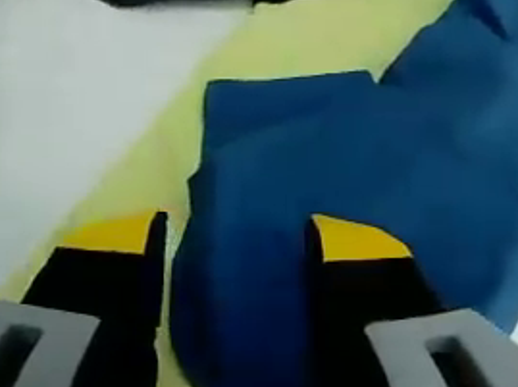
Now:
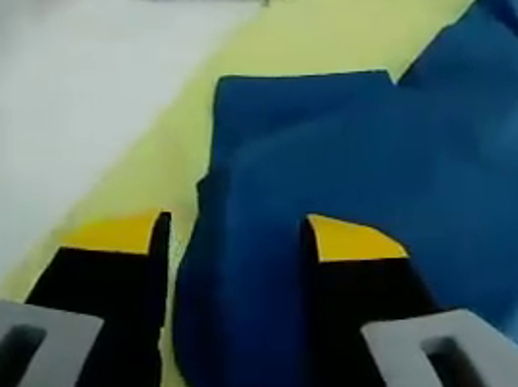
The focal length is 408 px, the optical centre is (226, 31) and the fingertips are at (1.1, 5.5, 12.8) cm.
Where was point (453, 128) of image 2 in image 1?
[433, 125]
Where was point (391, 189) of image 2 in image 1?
[373, 185]
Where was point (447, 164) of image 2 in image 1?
[427, 159]
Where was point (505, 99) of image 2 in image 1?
[482, 95]
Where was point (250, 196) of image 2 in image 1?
[242, 196]
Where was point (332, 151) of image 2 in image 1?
[314, 147]
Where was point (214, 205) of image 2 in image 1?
[205, 203]
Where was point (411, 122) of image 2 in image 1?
[391, 120]
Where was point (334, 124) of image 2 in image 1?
[318, 123]
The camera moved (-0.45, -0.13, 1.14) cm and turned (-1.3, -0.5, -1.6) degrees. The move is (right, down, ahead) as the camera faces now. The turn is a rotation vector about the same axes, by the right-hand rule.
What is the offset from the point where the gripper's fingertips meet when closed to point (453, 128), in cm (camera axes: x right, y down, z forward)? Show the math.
In image 1: (433, 125)
Lens distortion: too large to triangulate
Depth by eye: about 15.1 cm
Right of the camera: about 9.6 cm
Down from the camera: about 4.1 cm
From the fingertips = (right, down, depth) - fingertips = (9.6, 4.1, 15.1) - (1.1, 5.5, 12.8) = (8.5, -1.4, 2.3) cm
If I closed now, would that point be between the fingertips? no
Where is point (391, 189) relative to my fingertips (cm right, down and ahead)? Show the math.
In image 1: (373, 185)
Lens distortion: too large to triangulate
Depth by eye: about 13.4 cm
Right of the camera: about 6.1 cm
Down from the camera: about 5.8 cm
From the fingertips = (right, down, depth) - fingertips = (6.1, 5.8, 13.4) - (1.1, 5.5, 12.8) = (5.0, 0.3, 0.6) cm
If I closed now, would that point be between the fingertips? maybe
